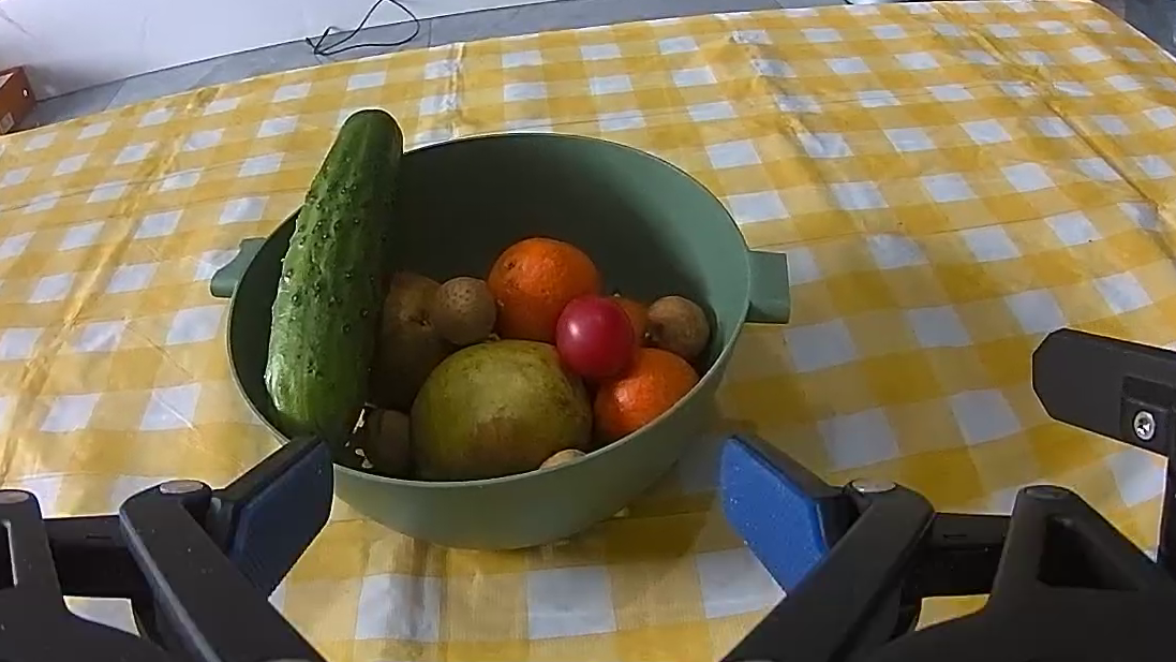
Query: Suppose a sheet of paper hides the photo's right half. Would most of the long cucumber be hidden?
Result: no
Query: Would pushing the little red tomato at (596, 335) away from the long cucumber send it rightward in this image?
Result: yes
